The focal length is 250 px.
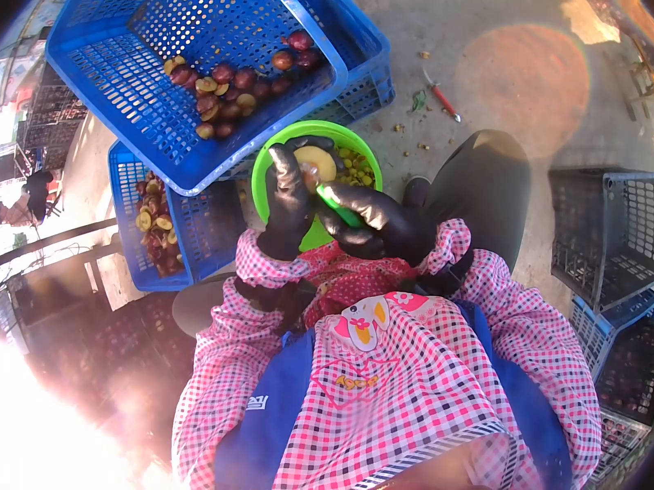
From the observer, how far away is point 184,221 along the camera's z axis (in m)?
0.60

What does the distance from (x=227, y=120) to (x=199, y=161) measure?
0.501ft

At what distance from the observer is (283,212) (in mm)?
279

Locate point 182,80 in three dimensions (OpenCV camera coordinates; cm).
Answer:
(-34.4, -40.1, 43.4)

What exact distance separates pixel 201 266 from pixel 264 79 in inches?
21.49

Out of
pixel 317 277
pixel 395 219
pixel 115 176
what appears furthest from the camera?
pixel 115 176

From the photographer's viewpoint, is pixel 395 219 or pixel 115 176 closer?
pixel 395 219

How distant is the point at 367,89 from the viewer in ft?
1.52

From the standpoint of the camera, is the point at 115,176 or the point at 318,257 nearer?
the point at 318,257

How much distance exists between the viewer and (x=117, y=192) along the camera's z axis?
647 mm

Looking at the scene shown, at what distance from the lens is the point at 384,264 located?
0.41 metres

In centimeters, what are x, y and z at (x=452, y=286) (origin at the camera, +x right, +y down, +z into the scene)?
(16.0, 5.2, 28.9)

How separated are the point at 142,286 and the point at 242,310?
0.68 meters

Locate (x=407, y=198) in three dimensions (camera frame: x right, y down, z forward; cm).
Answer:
(21.4, -12.4, 64.0)

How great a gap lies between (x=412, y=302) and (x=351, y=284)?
5.22 inches

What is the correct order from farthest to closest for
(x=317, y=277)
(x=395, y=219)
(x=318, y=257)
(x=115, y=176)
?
(x=115, y=176) > (x=317, y=277) > (x=318, y=257) > (x=395, y=219)

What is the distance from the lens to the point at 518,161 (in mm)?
248

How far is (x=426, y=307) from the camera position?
0.23 m

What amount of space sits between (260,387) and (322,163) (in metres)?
0.25

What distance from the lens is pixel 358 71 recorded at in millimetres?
359

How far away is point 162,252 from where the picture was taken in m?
0.74

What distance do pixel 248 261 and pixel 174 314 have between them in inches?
12.12

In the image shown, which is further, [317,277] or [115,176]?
[115,176]
